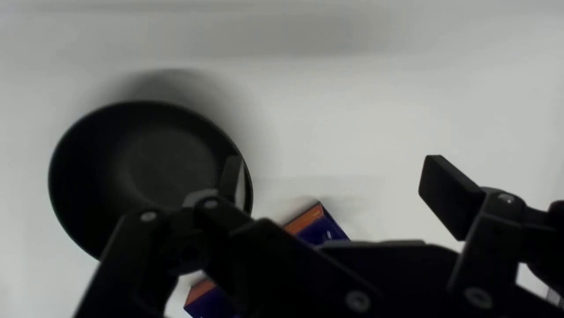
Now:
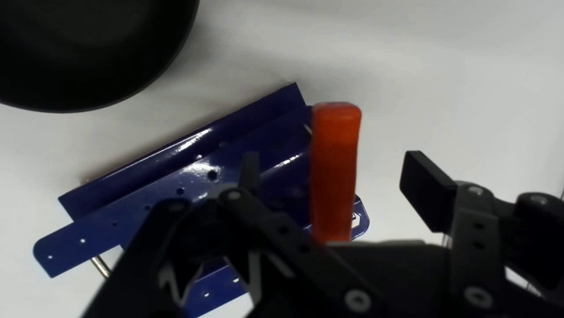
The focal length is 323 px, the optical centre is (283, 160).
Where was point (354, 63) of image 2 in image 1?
[363, 192]
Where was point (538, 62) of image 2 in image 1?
[519, 161]
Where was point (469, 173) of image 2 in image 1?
hidden
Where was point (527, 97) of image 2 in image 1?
[514, 189]
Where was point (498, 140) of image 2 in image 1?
hidden
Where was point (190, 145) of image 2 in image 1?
hidden
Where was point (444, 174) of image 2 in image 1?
on the gripper
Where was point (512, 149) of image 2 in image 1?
hidden
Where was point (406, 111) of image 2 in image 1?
[411, 218]
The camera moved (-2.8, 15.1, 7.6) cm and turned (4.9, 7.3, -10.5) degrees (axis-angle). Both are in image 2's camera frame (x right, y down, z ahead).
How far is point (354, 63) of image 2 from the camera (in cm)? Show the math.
Same point in image 1: (363, 192)
Lens distortion: small
Corrected for the turn = (363, 192) rotated by (-4.9, -7.3, 10.5) degrees = (312, 229)
Parallax in y = 229 - 63 = 166 px
Pixels from centre = 229 - 160 = 69 px
Depth = (focal length · move down - pixels from centre · move ahead) / parallax = (323 · 15.1 - 69 · 7.6) / 166 = (4877.3 - 524.4) / 166 = 4352.9 / 166 = 26.2 cm
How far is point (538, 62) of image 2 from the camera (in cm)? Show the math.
Same point in image 1: (519, 161)
Lens distortion: small
Corrected for the turn = (519, 161) rotated by (-4.9, -7.3, 10.5) degrees = (457, 224)
Parallax in y = 224 - 62 = 162 px
Pixels from centre = 224 - 160 = 64 px
Depth = (focal length · move down - pixels from centre · move ahead) / parallax = (323 · 15.1 - 64 · 7.6) / 162 = (4877.3 - 486.4) / 162 = 4390.9 / 162 = 27.1 cm
